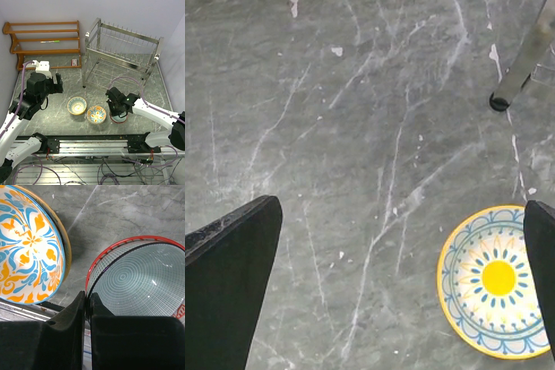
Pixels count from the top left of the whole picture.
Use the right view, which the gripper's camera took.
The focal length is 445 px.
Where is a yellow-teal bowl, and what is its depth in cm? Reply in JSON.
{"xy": [496, 280], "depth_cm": 40.9}
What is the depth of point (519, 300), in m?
0.403
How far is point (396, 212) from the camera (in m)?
0.445
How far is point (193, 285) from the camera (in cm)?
8.7
